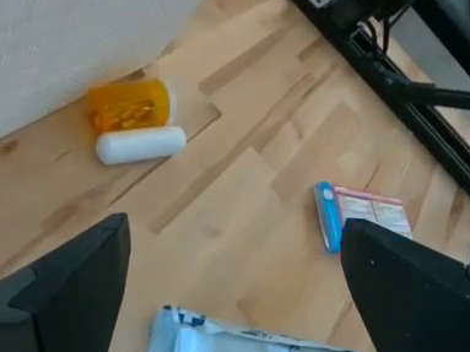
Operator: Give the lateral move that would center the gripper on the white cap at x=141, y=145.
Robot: 6.2cm left
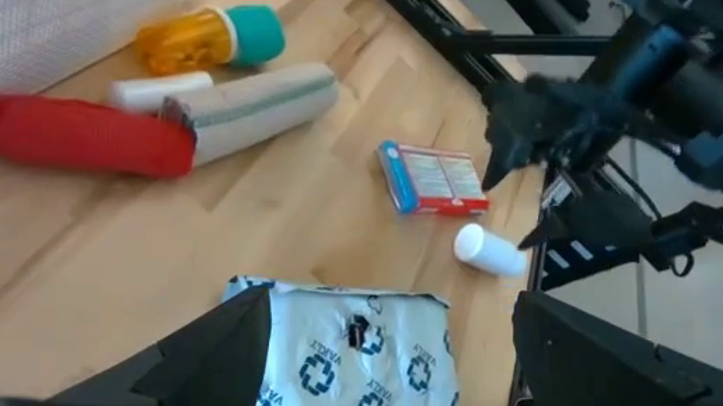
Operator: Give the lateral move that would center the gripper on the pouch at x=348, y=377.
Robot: 1.3cm left
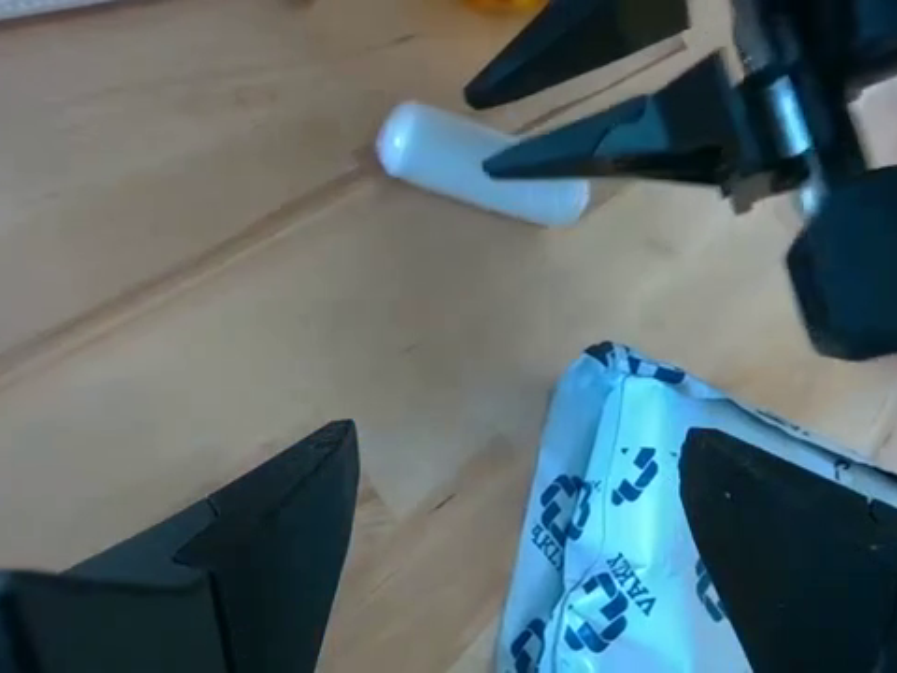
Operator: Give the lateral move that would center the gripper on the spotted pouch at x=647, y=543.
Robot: 4.7cm right
